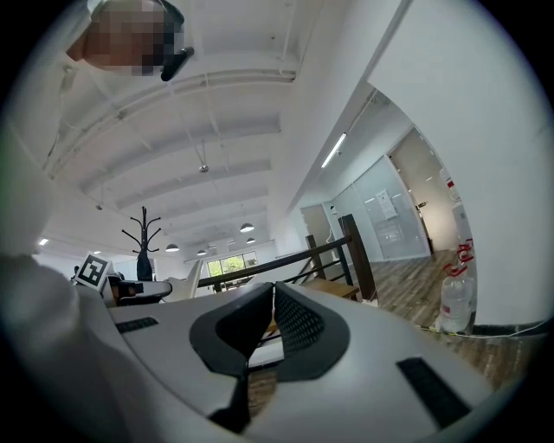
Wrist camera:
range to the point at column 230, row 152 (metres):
3.074
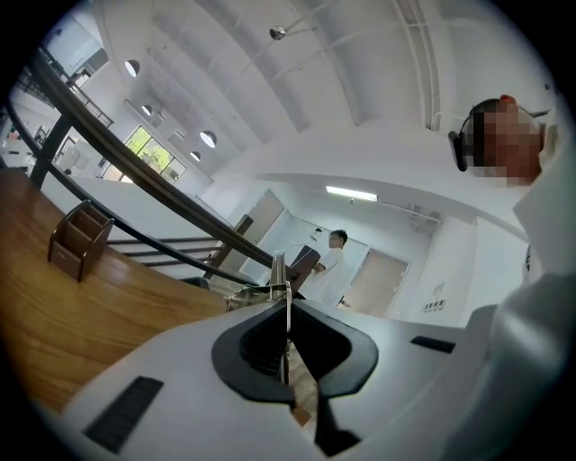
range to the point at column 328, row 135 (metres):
2.090
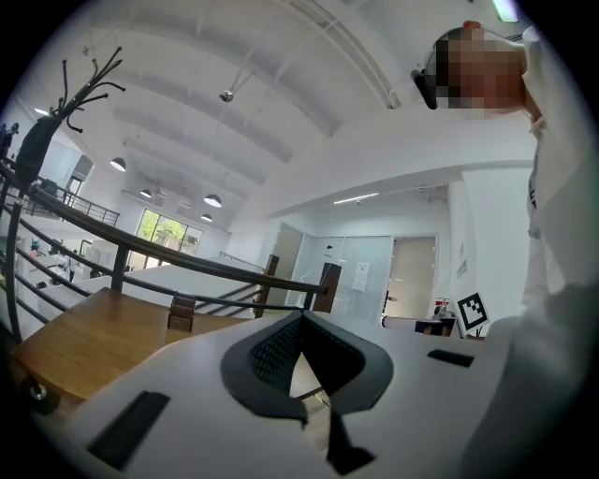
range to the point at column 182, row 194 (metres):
4.981
